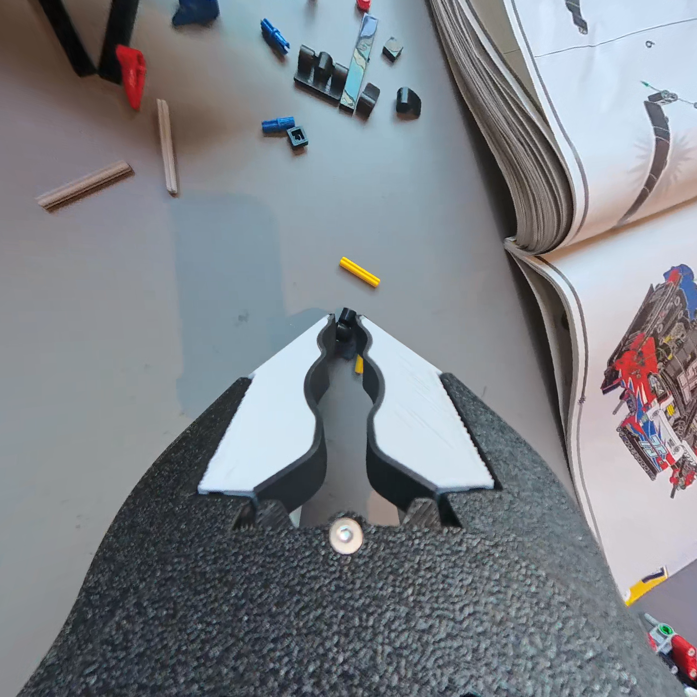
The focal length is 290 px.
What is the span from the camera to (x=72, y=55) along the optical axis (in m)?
0.123

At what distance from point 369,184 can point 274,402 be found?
5.11 inches

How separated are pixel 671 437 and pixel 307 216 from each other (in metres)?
0.286

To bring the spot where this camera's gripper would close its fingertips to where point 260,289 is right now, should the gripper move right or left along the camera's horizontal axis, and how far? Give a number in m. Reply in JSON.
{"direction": "left", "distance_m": 0.044}

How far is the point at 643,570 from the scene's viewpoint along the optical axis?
0.685ft

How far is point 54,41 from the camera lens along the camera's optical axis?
125 mm

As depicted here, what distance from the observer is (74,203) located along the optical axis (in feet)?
0.424

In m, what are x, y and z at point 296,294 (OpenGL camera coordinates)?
(-0.027, 0.028, -0.152)

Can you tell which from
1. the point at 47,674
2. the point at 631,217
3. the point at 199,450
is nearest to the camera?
the point at 47,674

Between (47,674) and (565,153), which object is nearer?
(47,674)

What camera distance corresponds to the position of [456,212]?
0.549ft

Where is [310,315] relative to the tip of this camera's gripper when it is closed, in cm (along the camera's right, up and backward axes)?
(-2.0, 0.3, -0.1)

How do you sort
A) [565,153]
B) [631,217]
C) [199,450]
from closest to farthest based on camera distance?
[199,450]
[565,153]
[631,217]

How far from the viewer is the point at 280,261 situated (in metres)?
0.149

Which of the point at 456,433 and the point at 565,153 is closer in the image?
the point at 456,433

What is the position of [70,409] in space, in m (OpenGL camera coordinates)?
(-0.126, -0.028, -0.133)

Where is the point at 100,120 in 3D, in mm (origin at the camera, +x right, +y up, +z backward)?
(-110, 101, -130)

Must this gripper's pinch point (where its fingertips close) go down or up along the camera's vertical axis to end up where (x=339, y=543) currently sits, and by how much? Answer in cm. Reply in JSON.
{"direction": "down", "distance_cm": 5.0}

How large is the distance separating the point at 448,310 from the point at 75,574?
227 mm

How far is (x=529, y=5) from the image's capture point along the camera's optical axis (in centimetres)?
13.1

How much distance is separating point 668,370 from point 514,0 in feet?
0.725

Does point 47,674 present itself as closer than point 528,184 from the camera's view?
Yes

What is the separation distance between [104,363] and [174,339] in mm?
32

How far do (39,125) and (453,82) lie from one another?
0.660ft

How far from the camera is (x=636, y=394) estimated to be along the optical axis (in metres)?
0.186

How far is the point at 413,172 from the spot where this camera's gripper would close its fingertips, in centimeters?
9.1

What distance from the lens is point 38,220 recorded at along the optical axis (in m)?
0.127
